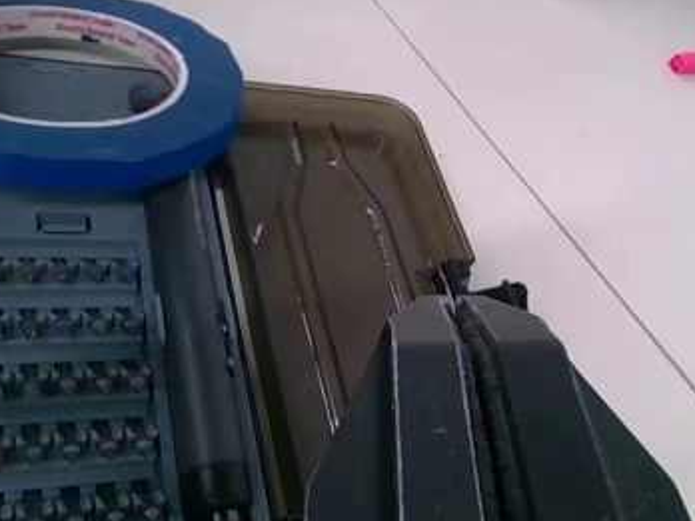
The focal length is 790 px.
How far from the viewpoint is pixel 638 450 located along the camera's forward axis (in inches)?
2.66

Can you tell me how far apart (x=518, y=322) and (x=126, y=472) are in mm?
132

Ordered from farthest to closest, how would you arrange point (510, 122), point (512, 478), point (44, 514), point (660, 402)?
point (510, 122) → point (660, 402) → point (44, 514) → point (512, 478)

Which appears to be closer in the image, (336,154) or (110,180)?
(110,180)

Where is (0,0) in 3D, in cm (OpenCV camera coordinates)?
(-11.2, -8.4, 25.5)

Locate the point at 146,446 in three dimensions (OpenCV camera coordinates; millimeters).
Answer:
(-47, 44, 185)

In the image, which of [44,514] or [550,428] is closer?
[550,428]

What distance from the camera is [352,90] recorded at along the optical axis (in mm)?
347

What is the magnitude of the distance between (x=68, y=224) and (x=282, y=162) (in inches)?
3.37

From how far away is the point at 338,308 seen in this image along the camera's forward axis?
0.822 ft

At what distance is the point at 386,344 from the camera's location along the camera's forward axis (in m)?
0.078

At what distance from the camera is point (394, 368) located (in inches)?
2.87

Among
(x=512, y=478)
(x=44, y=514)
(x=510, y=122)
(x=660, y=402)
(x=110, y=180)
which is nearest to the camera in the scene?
(x=512, y=478)

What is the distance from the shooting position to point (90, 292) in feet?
0.694

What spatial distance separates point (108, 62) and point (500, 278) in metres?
0.163

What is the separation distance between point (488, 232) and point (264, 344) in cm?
12.6

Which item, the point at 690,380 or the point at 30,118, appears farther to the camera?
the point at 690,380

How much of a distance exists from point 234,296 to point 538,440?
0.170m

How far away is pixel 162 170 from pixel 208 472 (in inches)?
3.64

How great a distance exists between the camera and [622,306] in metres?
0.317

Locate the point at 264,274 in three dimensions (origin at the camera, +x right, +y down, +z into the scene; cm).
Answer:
(-2.6, 0.5, 24.4)

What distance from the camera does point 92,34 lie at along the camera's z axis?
0.268 m

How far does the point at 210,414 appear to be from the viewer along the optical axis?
191mm
